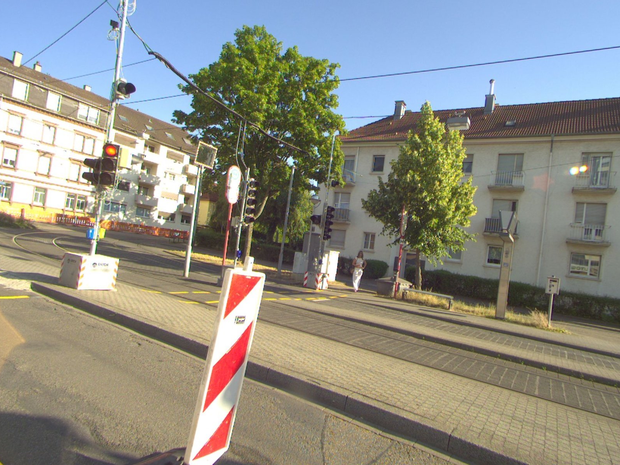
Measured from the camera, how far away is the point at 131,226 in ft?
147

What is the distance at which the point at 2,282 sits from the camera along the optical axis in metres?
7.56

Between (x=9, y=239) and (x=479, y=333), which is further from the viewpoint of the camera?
(x=9, y=239)

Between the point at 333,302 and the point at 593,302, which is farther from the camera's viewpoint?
the point at 593,302

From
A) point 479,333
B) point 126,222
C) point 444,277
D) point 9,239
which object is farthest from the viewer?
point 126,222

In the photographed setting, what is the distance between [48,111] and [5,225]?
23938 mm

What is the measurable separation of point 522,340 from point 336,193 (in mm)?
22146

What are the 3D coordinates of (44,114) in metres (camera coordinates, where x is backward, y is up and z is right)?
(-42.88, 12.03, -28.17)

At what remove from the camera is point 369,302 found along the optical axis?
43.7 ft

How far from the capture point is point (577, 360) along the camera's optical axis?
8199mm

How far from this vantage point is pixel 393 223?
15.0 metres

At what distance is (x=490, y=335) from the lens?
394 inches

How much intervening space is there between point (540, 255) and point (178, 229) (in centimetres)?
4750

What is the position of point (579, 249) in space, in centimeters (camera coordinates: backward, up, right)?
(-2145, -98, 1579)

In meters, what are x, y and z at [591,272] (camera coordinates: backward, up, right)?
(-24.53, -2.59, 18.93)

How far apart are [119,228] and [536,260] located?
134 ft

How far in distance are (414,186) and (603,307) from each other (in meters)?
11.9

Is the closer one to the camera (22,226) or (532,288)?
(532,288)

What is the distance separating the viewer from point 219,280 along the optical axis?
46.0ft

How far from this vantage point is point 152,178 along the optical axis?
52.1 meters

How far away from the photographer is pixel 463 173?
16267mm

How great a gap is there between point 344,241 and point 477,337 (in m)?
20.9

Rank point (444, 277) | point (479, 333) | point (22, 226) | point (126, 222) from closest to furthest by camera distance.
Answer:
point (479, 333)
point (444, 277)
point (22, 226)
point (126, 222)
